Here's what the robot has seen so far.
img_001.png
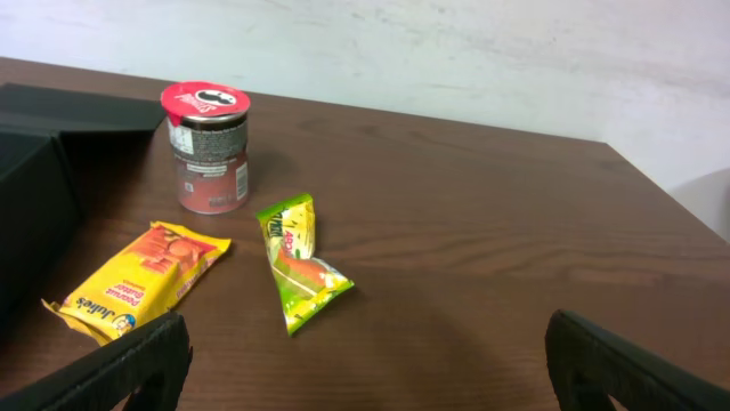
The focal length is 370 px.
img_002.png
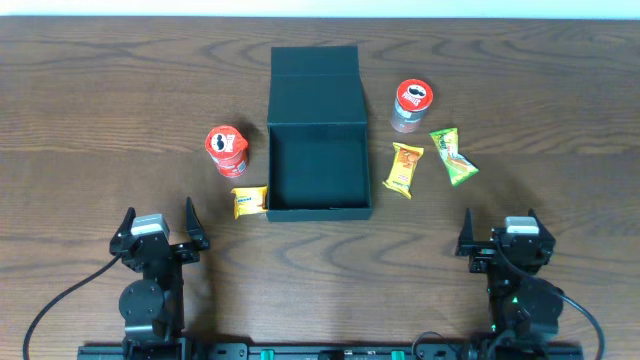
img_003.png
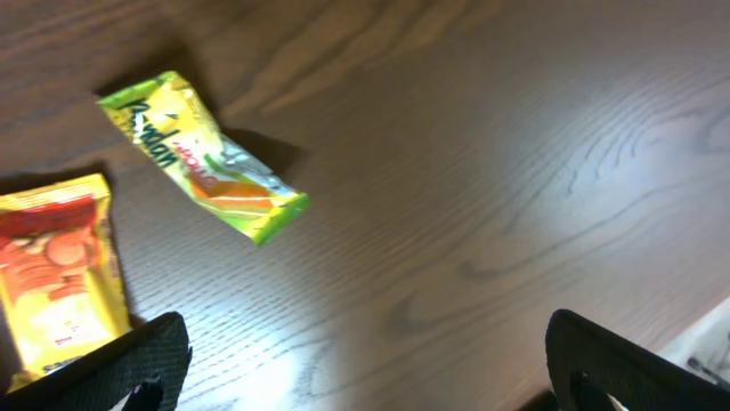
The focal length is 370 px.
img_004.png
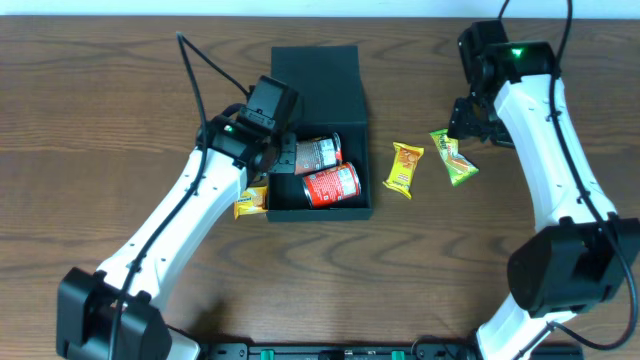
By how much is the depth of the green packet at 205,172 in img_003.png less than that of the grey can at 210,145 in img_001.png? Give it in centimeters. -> 8.6 centimeters
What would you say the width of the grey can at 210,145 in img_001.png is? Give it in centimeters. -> 6.0 centimeters
